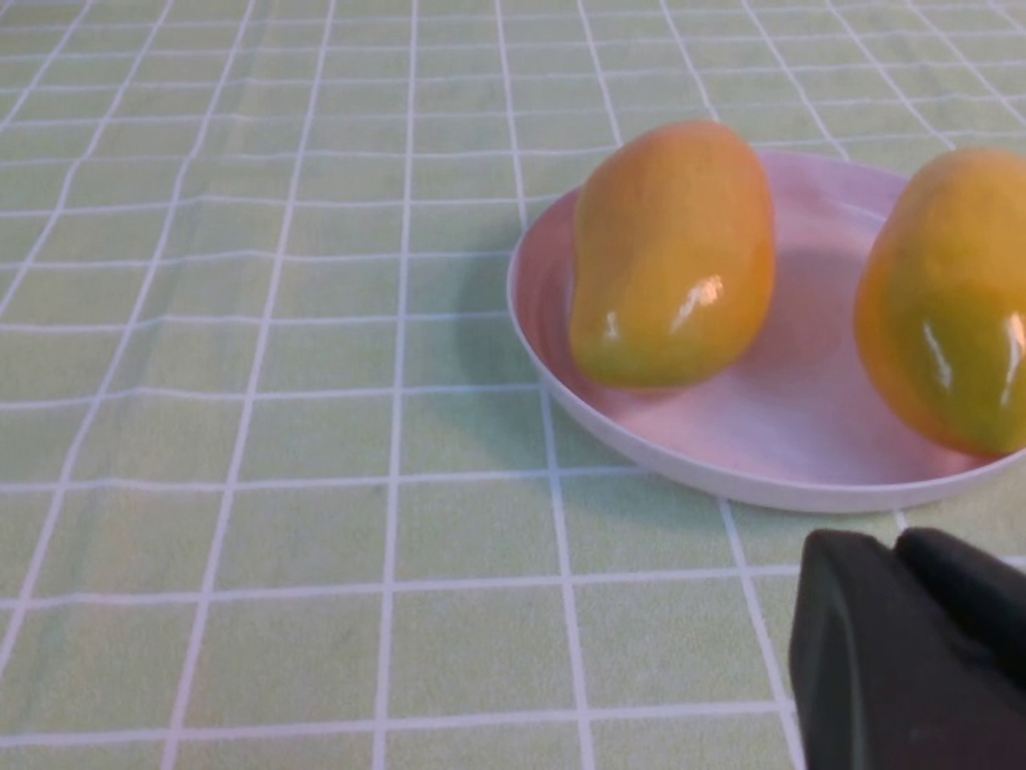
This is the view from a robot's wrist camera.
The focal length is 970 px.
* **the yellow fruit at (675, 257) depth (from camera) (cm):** 27.7
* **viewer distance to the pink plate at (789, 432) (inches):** 11.7
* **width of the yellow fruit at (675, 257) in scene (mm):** 61
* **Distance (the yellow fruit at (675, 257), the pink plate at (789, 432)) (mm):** 66
